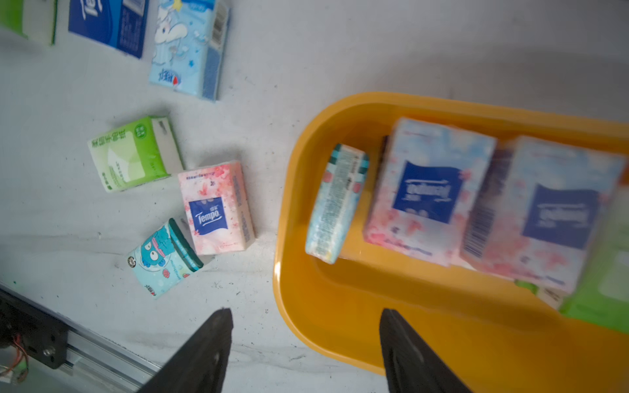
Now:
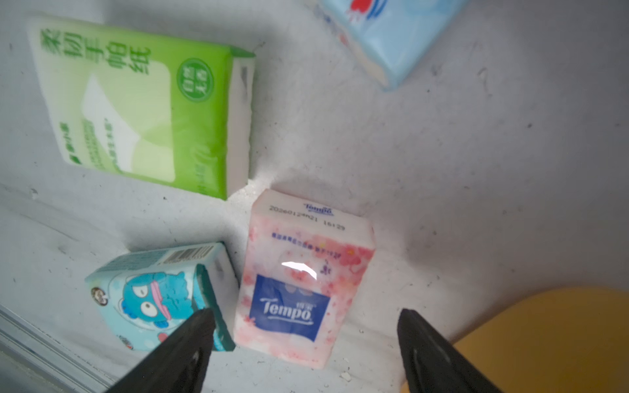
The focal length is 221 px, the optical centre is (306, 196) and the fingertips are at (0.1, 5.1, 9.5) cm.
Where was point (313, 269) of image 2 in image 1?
[207, 185]
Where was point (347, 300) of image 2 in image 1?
[229, 195]
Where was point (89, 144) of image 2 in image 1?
[112, 176]
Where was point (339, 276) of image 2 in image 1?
[219, 183]
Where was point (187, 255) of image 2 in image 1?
[166, 220]
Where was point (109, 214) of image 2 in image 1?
[133, 227]
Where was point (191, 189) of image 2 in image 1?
[154, 178]
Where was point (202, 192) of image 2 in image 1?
[158, 176]
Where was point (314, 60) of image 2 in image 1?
[189, 107]
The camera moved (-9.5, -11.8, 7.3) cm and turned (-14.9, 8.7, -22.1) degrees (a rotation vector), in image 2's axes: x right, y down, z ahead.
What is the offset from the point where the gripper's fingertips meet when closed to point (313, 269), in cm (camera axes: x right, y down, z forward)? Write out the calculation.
Match in image 1: (207, 185)
Lens distortion: small
With the camera's turn undone = (207, 185) rotated by (14.9, -8.7, 22.1) degrees = (180, 72)
Shift in y = 72 - 269 = -197 px
Pixels from centre = 72 - 196 = -124 px
Depth = (focal length * move down - pixels from centre * move ahead) / shift = (221 * (-11.8) - (-124) * 7.3) / (-197) = (-2607.8 - (-905.2)) / (-197) = -1702.6 / (-197) = 8.6 cm
Right of the camera: about 0.3 cm
Down from the camera: about 2.6 cm
From the fingertips = (right, down, depth) - fingertips = (0.3, 2.6, 8.6) - (0.1, 5.1, 9.5) = (0.2, -2.5, -0.9) cm
Between the fingers? no
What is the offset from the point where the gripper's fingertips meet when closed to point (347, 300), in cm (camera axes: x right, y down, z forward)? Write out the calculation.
Match in image 1: (229, 195)
Lens distortion: small
With the camera's turn undone = (229, 195) rotated by (14.9, -8.7, 22.1) degrees = (203, 95)
Shift in y = 95 - 300 = -205 px
Pixels from centre = 95 - 196 = -101 px
Depth = (focal length * move down - pixels from centre * move ahead) / shift = (221 * (-11.8) - (-101) * 7.3) / (-205) = (-2607.8 - (-737.3)) / (-205) = -1870.5 / (-205) = 9.1 cm
Right of the camera: about 1.7 cm
Down from the camera: about 4.0 cm
From the fingertips = (right, down, depth) - fingertips = (1.7, 4.0, 9.1) - (0.1, 5.1, 9.5) = (1.6, -1.1, -0.4) cm
Between the fingers? maybe
